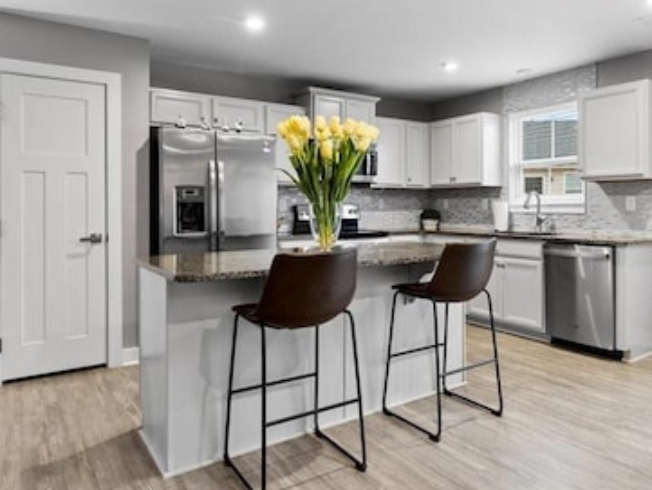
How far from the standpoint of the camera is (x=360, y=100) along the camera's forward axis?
5531mm

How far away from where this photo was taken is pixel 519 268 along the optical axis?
14.7 feet

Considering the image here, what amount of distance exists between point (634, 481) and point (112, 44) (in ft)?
14.0

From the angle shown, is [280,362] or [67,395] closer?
[280,362]

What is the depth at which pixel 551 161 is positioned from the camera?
5055 millimetres

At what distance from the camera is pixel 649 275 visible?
3918mm

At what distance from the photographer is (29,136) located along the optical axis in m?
3.94

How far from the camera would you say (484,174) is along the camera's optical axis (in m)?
5.53

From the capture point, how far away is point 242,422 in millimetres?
2607

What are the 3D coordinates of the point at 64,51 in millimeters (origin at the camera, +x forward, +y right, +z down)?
(4007, -1796, -1366)

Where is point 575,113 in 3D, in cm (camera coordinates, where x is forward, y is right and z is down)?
(478, 241, -127)

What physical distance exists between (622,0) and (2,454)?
4.20 m

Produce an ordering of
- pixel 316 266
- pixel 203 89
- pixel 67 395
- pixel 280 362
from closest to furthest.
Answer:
pixel 316 266 → pixel 280 362 → pixel 67 395 → pixel 203 89

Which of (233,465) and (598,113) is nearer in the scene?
(233,465)

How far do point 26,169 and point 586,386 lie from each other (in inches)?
158

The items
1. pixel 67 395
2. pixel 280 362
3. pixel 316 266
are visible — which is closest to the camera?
pixel 316 266

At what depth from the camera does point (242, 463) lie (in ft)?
8.28

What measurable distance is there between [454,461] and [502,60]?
3.53m

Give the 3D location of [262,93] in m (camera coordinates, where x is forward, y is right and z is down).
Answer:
(5.49, -0.60, -1.55)

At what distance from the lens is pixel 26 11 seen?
3764 millimetres

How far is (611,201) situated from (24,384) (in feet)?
15.5

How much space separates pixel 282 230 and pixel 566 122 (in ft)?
10.0

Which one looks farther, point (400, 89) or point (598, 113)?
point (400, 89)
